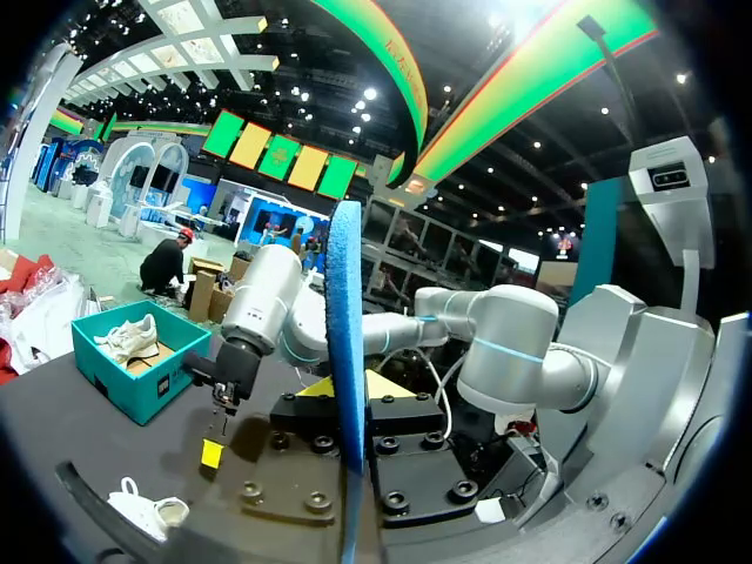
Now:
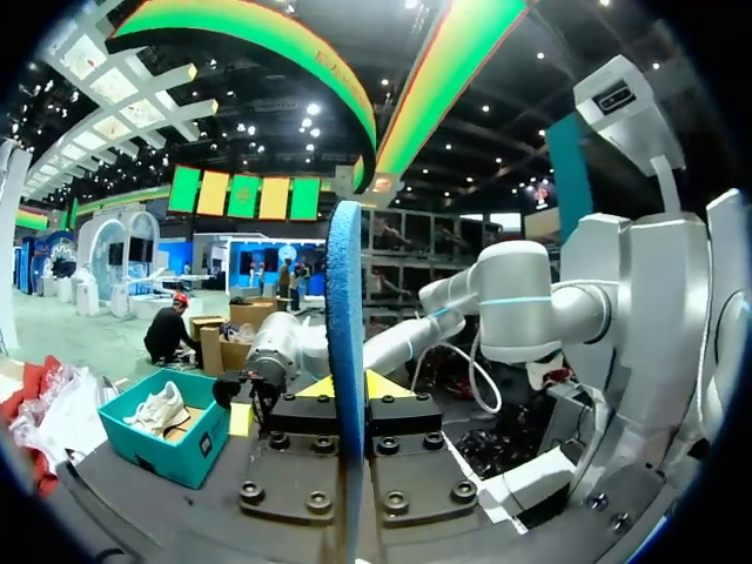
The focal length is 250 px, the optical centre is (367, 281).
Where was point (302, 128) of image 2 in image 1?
[354, 109]
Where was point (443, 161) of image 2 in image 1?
[481, 182]
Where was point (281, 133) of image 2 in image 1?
[333, 107]
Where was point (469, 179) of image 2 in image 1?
[500, 207]
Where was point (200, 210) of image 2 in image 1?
[233, 158]
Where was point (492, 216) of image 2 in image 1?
[512, 251]
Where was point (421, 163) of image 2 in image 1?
[459, 178]
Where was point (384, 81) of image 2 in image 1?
[447, 88]
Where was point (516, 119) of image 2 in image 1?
[564, 164]
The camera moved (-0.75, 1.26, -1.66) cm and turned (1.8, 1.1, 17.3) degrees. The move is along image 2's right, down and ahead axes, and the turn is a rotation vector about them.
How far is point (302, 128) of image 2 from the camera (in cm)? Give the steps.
Match in image 1: (354, 109)
Lens distortion: too large to triangulate
Depth ≈ 494.0 cm
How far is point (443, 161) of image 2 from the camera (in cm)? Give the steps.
Match in image 1: (481, 182)
Lens distortion: too large to triangulate
Depth ≈ 624.9 cm
